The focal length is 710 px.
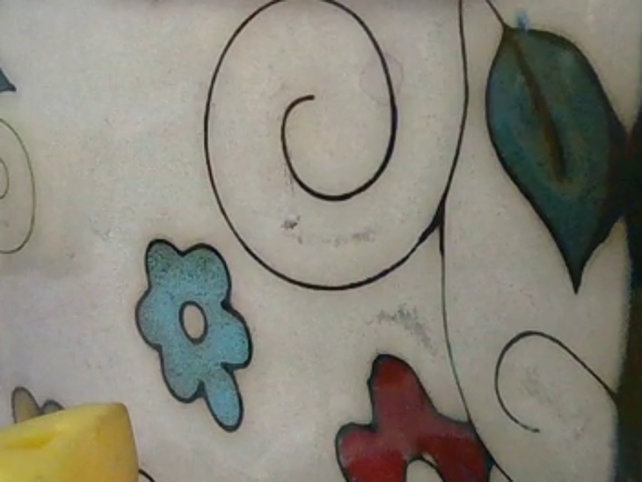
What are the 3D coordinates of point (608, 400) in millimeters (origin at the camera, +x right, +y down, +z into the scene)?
(32, 18, 79)

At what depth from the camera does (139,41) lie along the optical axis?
13.8cm

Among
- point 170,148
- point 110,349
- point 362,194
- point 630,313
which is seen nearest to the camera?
point 630,313

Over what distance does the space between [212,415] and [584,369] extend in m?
0.082

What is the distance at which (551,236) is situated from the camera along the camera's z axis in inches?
3.18

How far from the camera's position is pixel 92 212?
0.525ft

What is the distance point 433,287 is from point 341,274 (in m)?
0.018

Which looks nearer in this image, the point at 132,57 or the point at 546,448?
the point at 546,448

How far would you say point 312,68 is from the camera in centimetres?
10.8

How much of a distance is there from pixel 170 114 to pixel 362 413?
6.5cm

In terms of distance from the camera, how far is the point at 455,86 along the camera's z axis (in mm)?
89

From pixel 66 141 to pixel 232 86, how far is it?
5.8cm

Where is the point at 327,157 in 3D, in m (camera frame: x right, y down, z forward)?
(0.001, -0.013, 0.109)

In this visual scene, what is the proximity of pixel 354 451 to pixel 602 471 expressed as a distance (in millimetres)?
45

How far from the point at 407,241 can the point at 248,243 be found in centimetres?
3.5

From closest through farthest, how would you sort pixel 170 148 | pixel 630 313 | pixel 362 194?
1. pixel 630 313
2. pixel 362 194
3. pixel 170 148

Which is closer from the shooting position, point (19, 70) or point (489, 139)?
point (489, 139)

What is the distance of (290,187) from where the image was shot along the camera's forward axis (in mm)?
116

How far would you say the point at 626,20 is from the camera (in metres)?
0.068

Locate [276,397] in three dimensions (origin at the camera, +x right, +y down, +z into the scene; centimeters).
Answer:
(-0.8, 2.7, 13.0)

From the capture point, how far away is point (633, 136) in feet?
0.228

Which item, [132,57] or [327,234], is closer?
[327,234]

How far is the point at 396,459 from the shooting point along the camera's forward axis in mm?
112
